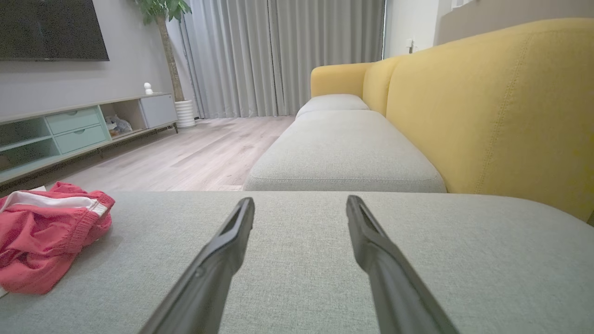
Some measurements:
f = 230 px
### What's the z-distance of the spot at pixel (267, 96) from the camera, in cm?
356.9 centimetres or so.

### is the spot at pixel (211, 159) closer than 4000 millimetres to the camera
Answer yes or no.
Yes

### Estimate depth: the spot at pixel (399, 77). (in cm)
About 119.3 centimetres from the camera.

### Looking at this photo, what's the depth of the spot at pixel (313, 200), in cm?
About 42.5 centimetres from the camera.

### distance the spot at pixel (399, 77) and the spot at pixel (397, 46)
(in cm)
Straight line: 149.6 centimetres.

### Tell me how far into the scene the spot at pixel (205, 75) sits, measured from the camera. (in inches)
Maybe 140.6 inches.

